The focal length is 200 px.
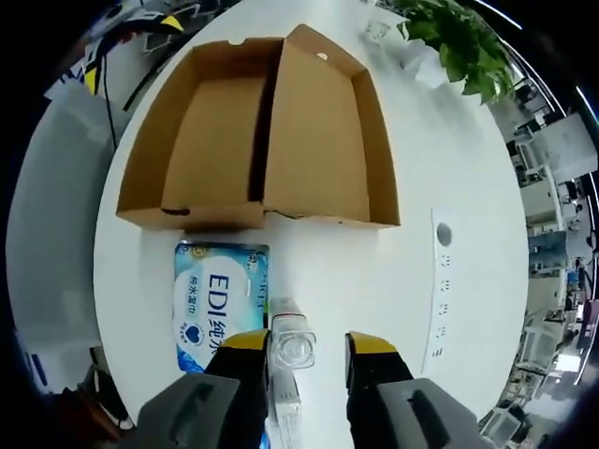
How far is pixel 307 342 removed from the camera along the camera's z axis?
0.368ft

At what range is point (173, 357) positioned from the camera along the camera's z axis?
18.8 centimetres

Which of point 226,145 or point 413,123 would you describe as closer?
point 226,145

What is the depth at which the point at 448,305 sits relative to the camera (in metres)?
0.275

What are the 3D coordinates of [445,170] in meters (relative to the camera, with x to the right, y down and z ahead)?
(0.271, -0.140, 0.307)

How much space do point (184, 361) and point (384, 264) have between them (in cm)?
27.0

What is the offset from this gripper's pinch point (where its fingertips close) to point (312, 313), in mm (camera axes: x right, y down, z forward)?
(-8, 34, 104)

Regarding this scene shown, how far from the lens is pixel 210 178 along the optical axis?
223 millimetres

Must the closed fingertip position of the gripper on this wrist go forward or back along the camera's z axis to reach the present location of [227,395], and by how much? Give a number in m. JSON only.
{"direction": "back", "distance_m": 0.079}

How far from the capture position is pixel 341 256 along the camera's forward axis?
9.71 inches

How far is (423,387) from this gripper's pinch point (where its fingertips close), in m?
0.085

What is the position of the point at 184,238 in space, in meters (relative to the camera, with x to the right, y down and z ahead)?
(-0.155, -0.004, 0.212)

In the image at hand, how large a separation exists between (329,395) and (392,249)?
232 mm

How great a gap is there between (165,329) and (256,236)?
7.20 inches

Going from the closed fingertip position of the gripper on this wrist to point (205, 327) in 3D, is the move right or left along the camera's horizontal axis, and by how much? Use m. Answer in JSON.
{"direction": "left", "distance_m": 0.103}

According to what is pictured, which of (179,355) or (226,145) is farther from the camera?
(226,145)

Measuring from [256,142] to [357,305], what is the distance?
25.7cm

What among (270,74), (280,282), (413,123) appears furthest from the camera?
(413,123)

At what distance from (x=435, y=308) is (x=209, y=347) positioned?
32.6cm

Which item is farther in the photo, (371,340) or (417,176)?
(417,176)

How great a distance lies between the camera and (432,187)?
292mm

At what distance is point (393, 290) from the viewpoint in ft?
0.839

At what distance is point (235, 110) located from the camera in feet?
0.782

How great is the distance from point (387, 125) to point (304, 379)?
42.2 cm

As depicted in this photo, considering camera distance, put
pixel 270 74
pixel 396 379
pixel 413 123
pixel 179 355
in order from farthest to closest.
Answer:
pixel 413 123 → pixel 270 74 → pixel 179 355 → pixel 396 379

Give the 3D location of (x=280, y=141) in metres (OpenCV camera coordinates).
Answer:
(-0.025, -0.087, 0.156)

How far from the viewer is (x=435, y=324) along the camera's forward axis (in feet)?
0.871
